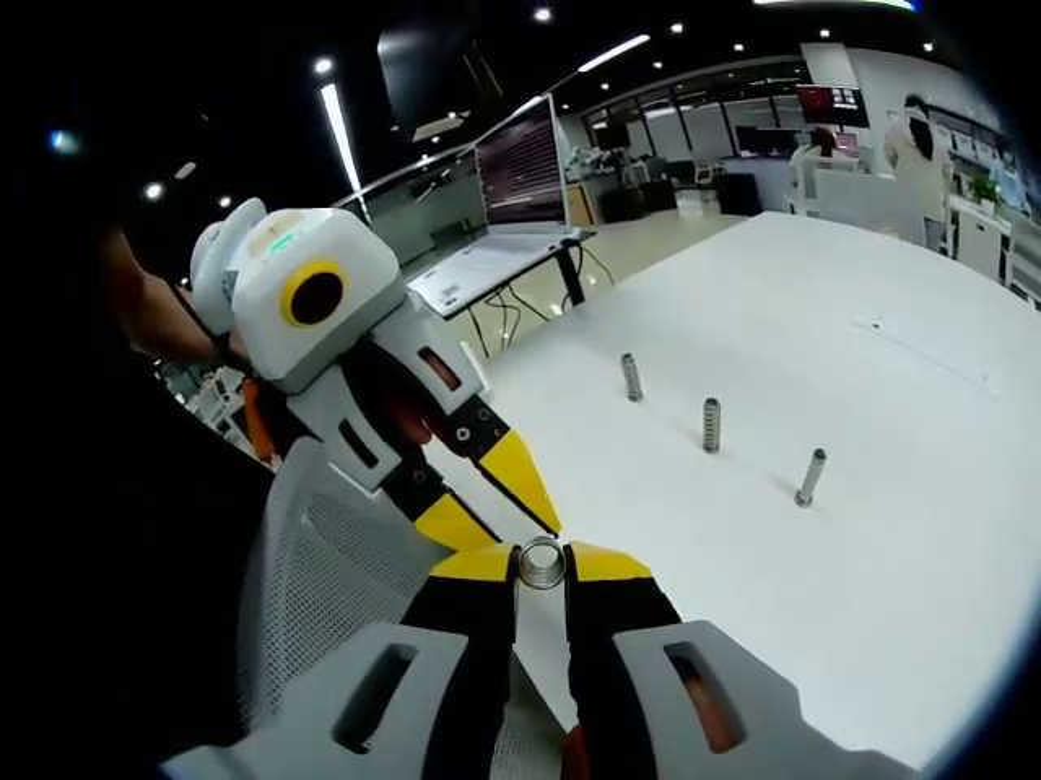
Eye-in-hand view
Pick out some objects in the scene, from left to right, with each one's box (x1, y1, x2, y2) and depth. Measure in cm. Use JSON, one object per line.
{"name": "gray mesh chair", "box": [239, 439, 564, 780], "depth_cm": 20.7}
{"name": "silver laptop", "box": [408, 96, 581, 317], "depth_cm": 54.2}
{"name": "black monitor", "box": [595, 124, 631, 151], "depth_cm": 408.7}

